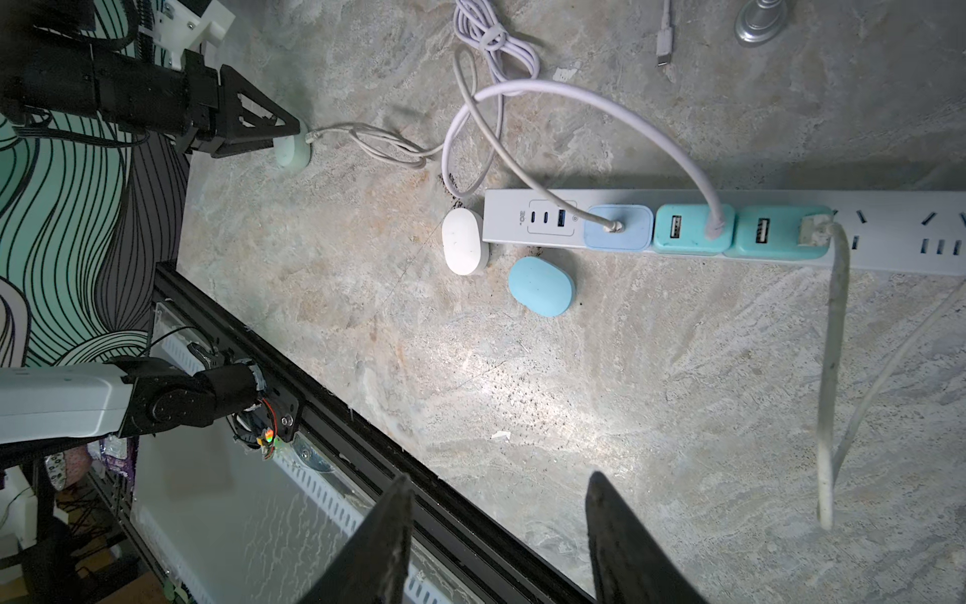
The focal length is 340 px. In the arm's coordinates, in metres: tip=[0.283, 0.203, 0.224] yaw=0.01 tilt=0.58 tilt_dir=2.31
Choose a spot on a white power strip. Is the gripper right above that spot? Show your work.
White power strip: pixel (890, 235)
Where the gripper would land: (593, 350)
Gap right in the image ≈ 0.170 m
Gap up in the image ≈ 0.081 m
Image right, in the arm's axes = (cos(yaw), sin(yaw)) = (cos(0.01), sin(0.01)) = (1.000, 0.010)
Image up, in the arm's axes = (-sin(yaw), cos(yaw)) = (-0.010, 1.000)
Move = gap right * image right + gap up * image up = 0.170 * (1.000, 0.010) + 0.081 * (-0.010, 1.000) = (0.169, 0.083) m
Target = tip + move = (0.283, 0.203) + (0.169, 0.083) = (0.452, 0.286) m
Length of the move = sqrt(0.169^2 + 0.083^2) = 0.188 m
Lined up (within 0.02 m)? 0.188 >= 0.02, so no
